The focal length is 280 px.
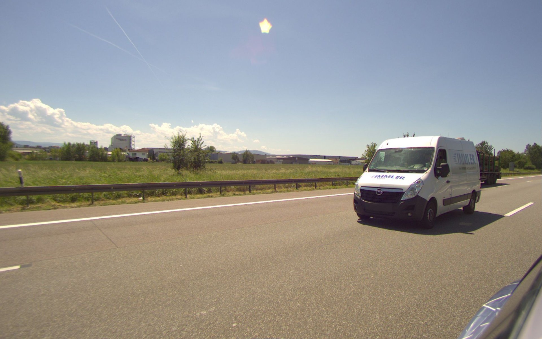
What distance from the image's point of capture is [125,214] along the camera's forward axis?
906cm

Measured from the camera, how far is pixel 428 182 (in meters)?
6.97

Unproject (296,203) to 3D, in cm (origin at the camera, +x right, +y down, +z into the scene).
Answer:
(122, 146, 1157)

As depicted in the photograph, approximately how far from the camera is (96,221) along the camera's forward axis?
7.62m

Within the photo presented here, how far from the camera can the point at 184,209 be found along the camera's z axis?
31.8 ft

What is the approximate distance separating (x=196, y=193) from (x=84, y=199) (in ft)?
17.0

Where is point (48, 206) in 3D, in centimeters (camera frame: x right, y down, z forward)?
(-764, 135, 976)

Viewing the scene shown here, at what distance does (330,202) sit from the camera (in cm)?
1194

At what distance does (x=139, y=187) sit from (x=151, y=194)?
7.86 ft

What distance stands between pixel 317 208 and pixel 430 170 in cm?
395

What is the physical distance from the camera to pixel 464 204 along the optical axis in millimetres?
8756

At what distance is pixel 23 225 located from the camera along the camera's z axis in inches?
294

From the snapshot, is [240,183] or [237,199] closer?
[237,199]

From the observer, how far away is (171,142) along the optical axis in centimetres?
2046

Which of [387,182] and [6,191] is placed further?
[6,191]

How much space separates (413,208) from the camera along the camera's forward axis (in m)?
6.96

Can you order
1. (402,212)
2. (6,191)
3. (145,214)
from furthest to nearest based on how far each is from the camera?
(6,191) > (145,214) > (402,212)

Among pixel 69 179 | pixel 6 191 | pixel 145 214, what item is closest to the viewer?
pixel 145 214

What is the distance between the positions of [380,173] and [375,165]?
615 mm

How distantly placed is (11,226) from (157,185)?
5.74 meters

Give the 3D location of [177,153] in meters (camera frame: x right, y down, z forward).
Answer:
(-6.56, -0.89, 20.42)

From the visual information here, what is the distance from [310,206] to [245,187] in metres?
8.25
